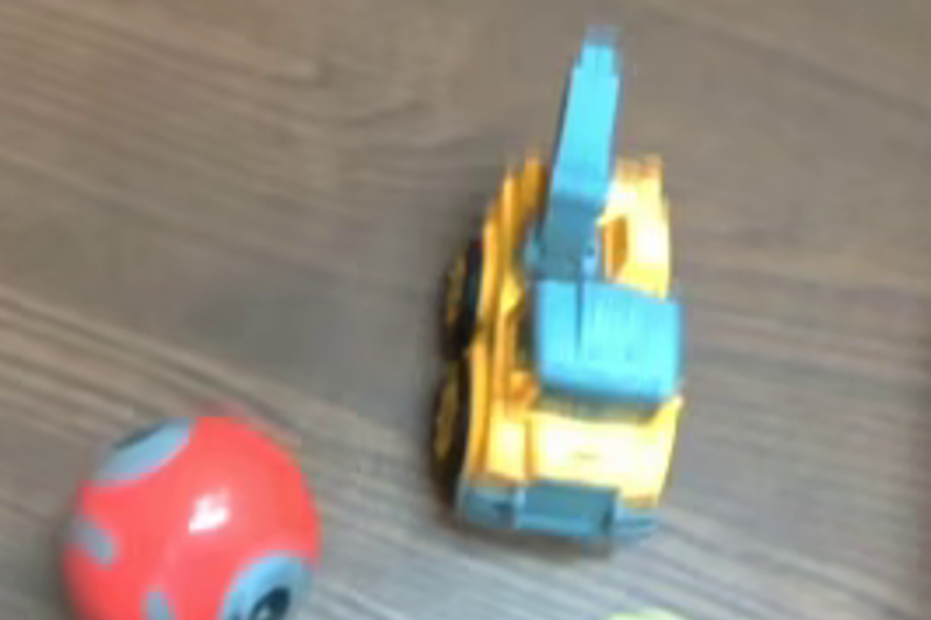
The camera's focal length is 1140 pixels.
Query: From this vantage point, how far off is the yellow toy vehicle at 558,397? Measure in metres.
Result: 0.288 m
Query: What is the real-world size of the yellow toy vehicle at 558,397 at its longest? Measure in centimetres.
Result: 13.5 cm
